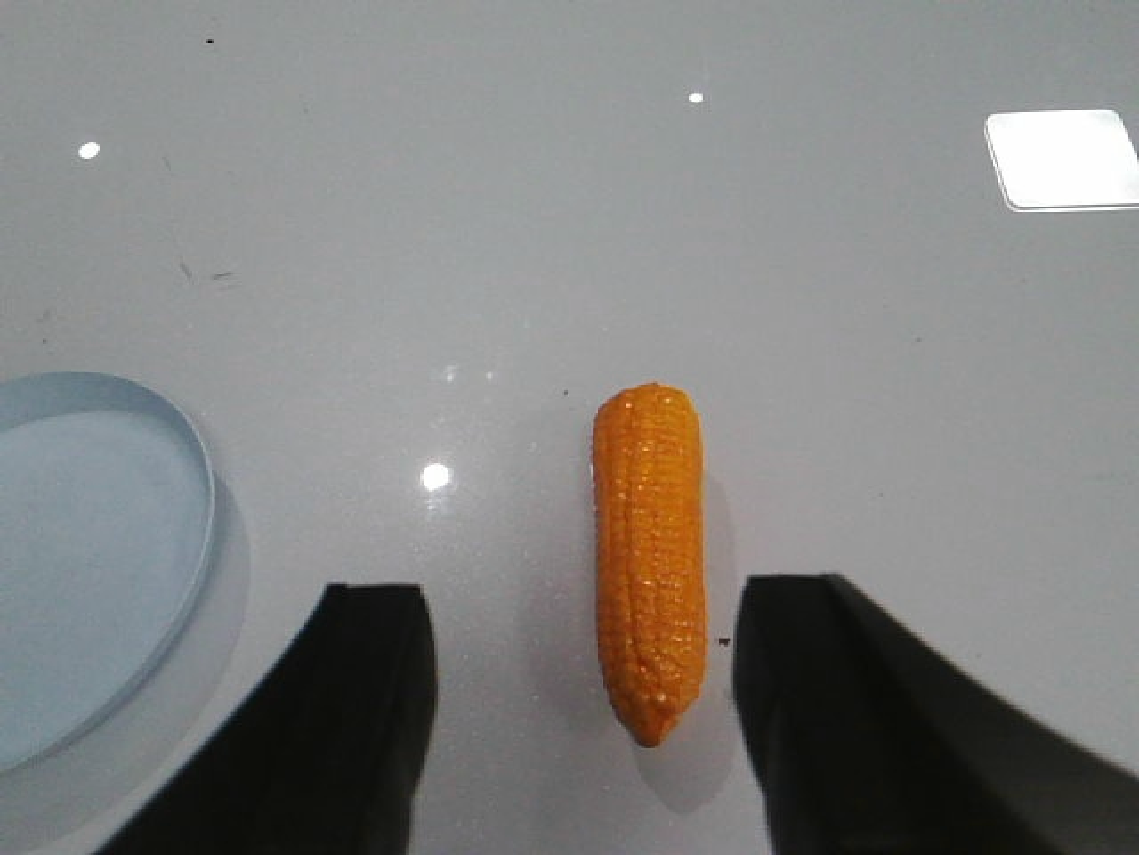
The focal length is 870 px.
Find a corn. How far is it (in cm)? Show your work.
Pixel: (646, 428)
Endpoints: (645, 385), (654, 745)
Apparent size = √((654 − 645)² + (745 − 385)²) = 360 px
Actual size ≈ 13.2 cm
Distance = focal length × actual size ÷ apparent size = 870 × 13.2 ÷ 360 = 31.9 cm
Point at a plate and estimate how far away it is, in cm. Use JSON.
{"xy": [104, 467], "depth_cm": 40.0}
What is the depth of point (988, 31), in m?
0.520
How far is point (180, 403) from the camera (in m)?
0.418
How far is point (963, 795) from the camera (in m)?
0.074
